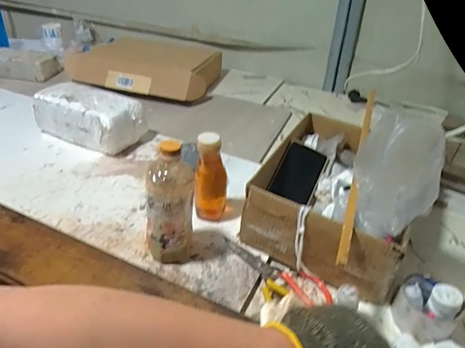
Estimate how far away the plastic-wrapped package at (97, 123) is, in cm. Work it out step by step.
Endpoints: (33, 97), (146, 133)
Real size ≈ 27.9 cm
Apparent size = √((146 - 33)² + (133 - 97)²) = 119 px
Focal length ≈ 390 px
Distance from the camera = focal length · real size / apparent size = 390 · 27.9 / 119 = 91.4 cm
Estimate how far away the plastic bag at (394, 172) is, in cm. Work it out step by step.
Endpoints: (394, 108), (394, 237)
Real size ≈ 16.9 cm
Apparent size = 237 - 108 = 129 px
Distance from the camera = focal length · real size / apparent size = 390 · 16.9 / 129 = 51.1 cm
